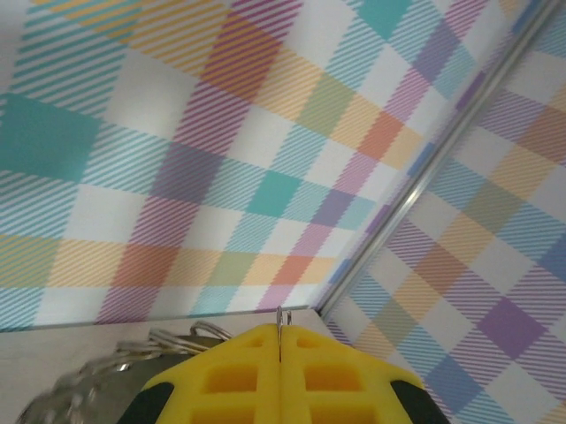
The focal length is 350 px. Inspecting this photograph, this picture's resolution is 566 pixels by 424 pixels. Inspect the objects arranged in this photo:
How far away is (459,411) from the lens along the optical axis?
72.6 centimetres

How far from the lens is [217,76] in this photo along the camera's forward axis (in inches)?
17.34

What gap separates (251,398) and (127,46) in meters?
0.41

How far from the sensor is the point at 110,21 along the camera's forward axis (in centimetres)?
34.9

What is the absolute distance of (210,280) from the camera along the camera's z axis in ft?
2.19

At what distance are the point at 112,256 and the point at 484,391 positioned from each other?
29.68 inches

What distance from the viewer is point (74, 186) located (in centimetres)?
42.7

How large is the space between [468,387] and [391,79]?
2.107 feet

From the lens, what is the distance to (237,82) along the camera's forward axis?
0.46 metres

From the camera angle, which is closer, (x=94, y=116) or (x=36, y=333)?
(x=94, y=116)

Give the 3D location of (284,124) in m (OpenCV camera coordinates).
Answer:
(0.010, -0.138, 0.544)

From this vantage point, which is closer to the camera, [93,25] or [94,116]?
[93,25]

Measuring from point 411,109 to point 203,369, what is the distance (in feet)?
2.36

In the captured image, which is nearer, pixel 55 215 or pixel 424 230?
pixel 55 215

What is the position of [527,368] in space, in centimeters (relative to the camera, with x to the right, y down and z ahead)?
(47.6, 29.7, 65.5)

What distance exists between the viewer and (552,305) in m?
0.64

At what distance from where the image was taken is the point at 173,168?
0.48 m
